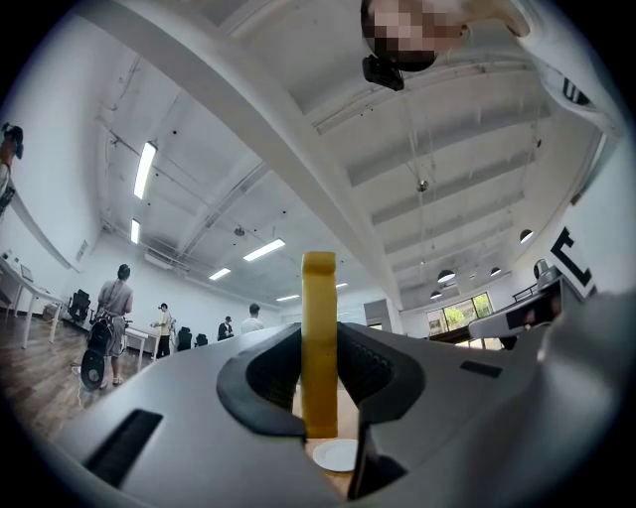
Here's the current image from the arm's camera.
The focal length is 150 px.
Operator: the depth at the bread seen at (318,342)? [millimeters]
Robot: around 82 millimeters
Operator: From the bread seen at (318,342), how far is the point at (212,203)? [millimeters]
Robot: around 3553 millimeters
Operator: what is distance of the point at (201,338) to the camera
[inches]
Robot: around 158.4 inches
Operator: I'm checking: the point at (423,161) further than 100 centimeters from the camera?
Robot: yes
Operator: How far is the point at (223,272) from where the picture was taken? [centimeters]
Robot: around 392.9 centimeters
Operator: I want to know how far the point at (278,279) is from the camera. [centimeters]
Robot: around 612.9 centimeters
